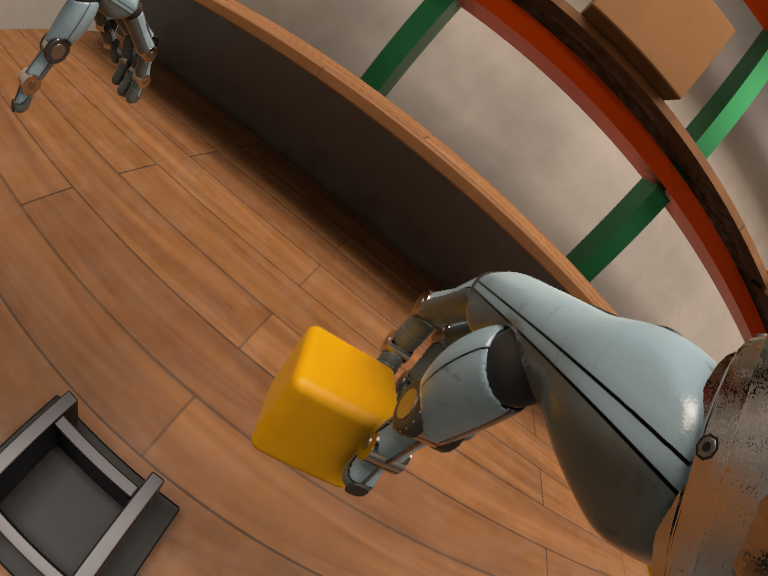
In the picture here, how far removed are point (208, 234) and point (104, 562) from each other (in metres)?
0.51

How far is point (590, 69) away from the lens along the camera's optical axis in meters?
1.16

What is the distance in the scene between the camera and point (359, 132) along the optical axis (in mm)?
916

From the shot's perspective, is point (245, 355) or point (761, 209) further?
point (761, 209)

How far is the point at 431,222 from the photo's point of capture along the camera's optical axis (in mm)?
977

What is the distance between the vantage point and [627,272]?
7.624 feet

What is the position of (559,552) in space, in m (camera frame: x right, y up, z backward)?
(0.334, -0.503, -0.534)

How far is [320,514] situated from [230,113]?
104.3cm

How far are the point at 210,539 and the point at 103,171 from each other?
572mm

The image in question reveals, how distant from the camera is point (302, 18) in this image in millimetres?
2079

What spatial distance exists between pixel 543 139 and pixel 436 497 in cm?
226.4

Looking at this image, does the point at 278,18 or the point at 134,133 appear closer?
the point at 134,133

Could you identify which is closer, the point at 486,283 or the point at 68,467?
the point at 486,283

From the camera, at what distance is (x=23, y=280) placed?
11.37 inches

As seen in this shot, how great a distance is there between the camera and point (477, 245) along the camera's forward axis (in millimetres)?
975

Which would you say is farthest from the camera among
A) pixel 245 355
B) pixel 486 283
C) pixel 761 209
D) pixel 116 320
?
pixel 761 209

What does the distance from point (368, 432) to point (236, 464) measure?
267mm

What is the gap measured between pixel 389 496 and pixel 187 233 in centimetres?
49.1

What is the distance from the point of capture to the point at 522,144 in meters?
2.16

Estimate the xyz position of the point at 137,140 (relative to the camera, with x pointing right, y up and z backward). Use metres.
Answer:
(-0.495, 0.296, -0.601)

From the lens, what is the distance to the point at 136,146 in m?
0.59

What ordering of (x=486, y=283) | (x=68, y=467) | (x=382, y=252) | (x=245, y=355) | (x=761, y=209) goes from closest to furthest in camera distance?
1. (x=486, y=283)
2. (x=68, y=467)
3. (x=245, y=355)
4. (x=382, y=252)
5. (x=761, y=209)

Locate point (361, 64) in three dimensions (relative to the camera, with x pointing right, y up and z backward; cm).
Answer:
(-14.8, 146.6, -215.9)
